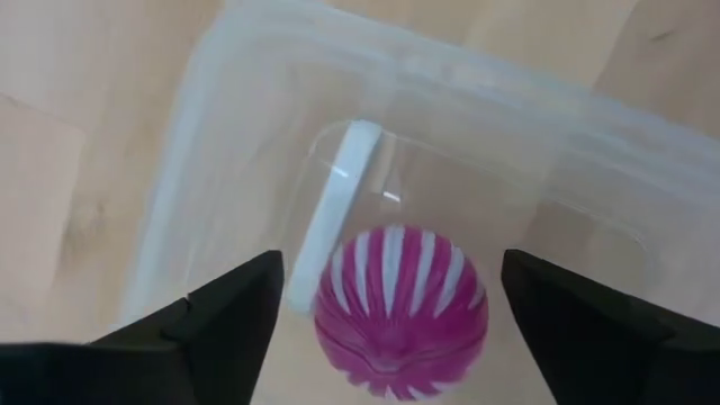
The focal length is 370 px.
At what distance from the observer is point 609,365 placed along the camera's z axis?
67 millimetres

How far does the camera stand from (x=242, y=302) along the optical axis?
0.255 feet

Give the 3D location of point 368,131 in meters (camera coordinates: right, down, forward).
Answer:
(0.002, -0.028, 0.137)

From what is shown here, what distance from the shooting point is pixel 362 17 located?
133mm

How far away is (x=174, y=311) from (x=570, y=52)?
138 millimetres

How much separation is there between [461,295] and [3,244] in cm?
21.9

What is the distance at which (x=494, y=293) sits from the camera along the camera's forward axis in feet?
0.44

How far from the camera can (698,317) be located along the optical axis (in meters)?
0.12

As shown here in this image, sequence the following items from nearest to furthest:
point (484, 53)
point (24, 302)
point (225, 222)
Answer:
point (484, 53) → point (225, 222) → point (24, 302)

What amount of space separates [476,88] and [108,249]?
0.571 feet

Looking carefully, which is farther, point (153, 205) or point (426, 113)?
point (153, 205)

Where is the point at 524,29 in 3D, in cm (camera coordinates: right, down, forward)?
(5.5, -6.0, 12.3)

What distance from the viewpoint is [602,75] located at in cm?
12.0

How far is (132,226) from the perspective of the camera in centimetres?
16.3

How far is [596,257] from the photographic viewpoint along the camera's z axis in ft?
0.42

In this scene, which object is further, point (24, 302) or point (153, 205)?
point (24, 302)

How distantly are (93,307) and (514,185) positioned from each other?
19.7 cm

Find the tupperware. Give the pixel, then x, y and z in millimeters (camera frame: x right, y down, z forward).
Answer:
(225,146), at (-56, -24, 149)
